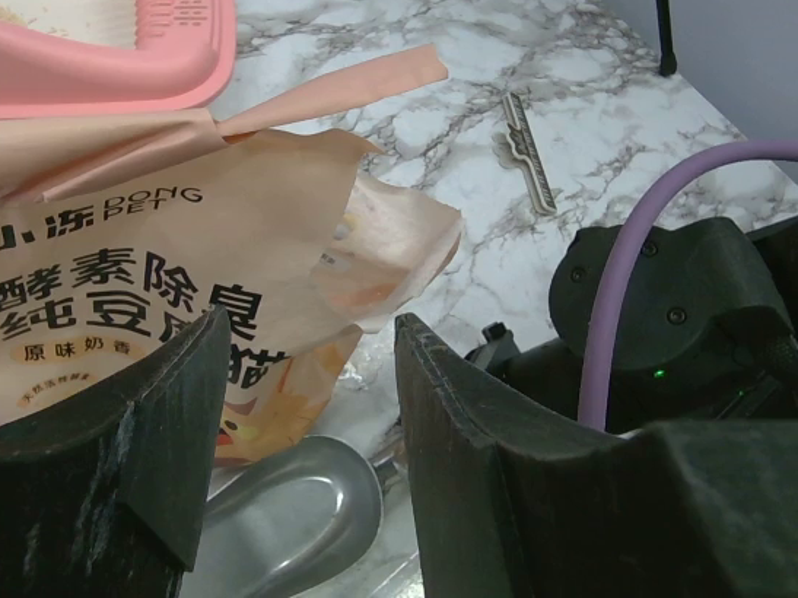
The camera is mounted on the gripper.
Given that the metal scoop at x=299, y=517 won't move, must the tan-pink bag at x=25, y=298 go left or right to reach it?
right

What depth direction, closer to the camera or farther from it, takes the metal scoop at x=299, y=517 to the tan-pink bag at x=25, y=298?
closer

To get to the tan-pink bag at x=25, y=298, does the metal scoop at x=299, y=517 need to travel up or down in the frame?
up

